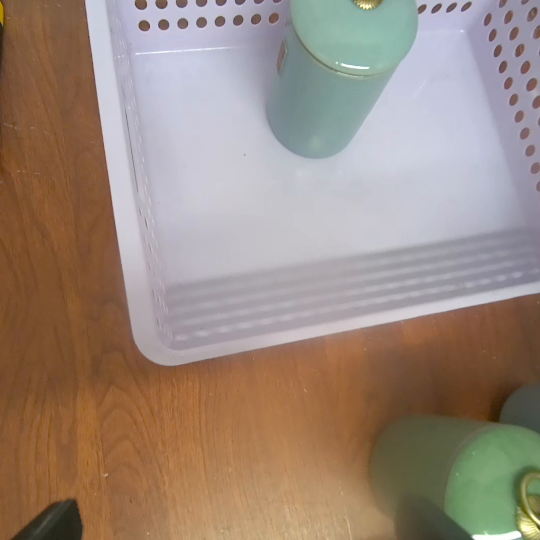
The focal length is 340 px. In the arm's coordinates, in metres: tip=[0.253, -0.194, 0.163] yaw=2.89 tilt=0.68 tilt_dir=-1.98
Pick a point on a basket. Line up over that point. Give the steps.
Basket: at (478, 201)
Where the gripper would land: (215, 432)
Error right in the image: about 0.222 m
Error up in the image: about 0.177 m
Image right, in the arm's axes = (cos(yaw), sin(yaw)) = (cos(2.89), sin(2.89)) = (-0.969, 0.249)
Image up, in the arm's axes = (-sin(yaw), cos(yaw)) = (-0.249, -0.969)
Move = error right * image right + error up * image up = 0.222 * (-0.969, 0.249) + 0.177 * (-0.249, -0.969) = (-0.259, -0.116) m
Goal = tip + move = (0.253, -0.194) + (-0.259, -0.116) = (-0.006, -0.310) m
Length of the move = sqrt((-0.259)^2 + (-0.116)^2) = 0.284 m
Lined up before moving (within 0.02 m)? 0.284 >= 0.02, so no
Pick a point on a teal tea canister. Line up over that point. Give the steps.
Teal tea canister: at (349, 39)
Where the gripper would land: (215, 432)
Error right in the image: about 0.069 m
Error up in the image: about 0.216 m
Image right, in the arm's axes = (cos(yaw), sin(yaw)) = (cos(2.89), sin(2.89)) = (-0.969, 0.249)
Image up, in the arm's axes = (-sin(yaw), cos(yaw)) = (-0.249, -0.969)
Move = error right * image right + error up * image up = 0.069 * (-0.969, 0.249) + 0.216 * (-0.249, -0.969) = (-0.121, -0.192) m
Goal = tip + move = (0.253, -0.194) + (-0.121, -0.192) = (0.132, -0.386) m
Length of the move = sqrt((-0.121)^2 + (-0.192)^2) = 0.227 m
Lined up before moving (within 0.02 m)? 0.227 >= 0.02, so no
